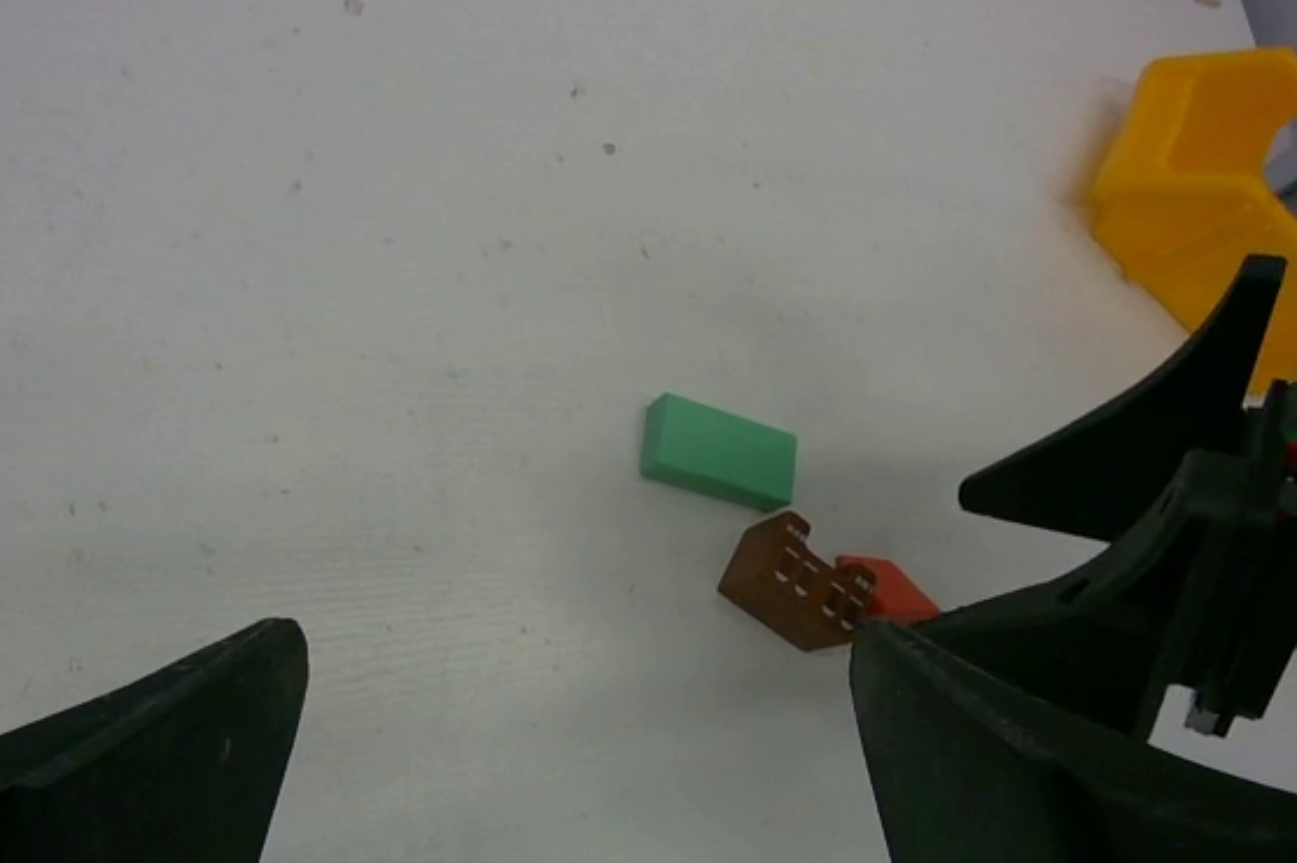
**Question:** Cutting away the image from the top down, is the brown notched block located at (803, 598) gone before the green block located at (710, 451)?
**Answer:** No

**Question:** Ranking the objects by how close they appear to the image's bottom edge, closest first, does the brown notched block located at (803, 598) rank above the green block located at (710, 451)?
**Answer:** Yes

